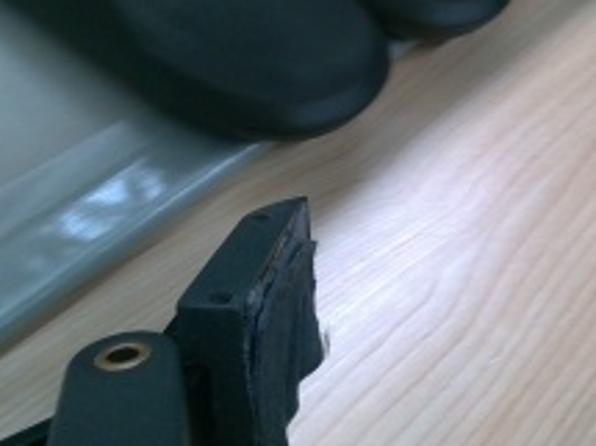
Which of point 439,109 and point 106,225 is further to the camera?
point 439,109

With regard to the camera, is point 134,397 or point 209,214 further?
point 209,214

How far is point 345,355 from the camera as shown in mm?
206

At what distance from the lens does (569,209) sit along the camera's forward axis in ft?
0.793

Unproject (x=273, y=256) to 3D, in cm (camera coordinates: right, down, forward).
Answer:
(-0.3, 0.5, 8.8)

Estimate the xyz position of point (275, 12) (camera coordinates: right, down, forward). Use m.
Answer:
(-0.007, -0.080, 0.235)

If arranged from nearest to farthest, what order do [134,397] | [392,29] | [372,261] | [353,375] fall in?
[134,397] → [353,375] → [372,261] → [392,29]

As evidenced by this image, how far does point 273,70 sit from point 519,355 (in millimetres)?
136

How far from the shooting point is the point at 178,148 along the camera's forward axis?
9.29 inches

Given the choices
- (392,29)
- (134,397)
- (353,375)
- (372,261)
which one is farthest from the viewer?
(392,29)

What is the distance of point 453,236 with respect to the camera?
232mm

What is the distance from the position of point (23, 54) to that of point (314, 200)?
0.125 m

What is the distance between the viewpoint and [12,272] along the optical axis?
0.683ft

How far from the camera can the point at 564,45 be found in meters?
0.294

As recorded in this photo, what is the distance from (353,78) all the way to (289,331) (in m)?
0.152

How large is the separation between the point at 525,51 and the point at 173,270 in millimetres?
200

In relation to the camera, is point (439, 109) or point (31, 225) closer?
point (31, 225)

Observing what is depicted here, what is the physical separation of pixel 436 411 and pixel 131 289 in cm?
11.0

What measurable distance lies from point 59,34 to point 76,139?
0.177 feet

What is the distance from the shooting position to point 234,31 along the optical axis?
228 millimetres

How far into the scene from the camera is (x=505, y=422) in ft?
0.642

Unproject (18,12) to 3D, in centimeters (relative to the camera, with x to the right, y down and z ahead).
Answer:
(-10.9, -8.4, 26.7)

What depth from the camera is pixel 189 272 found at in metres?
0.219
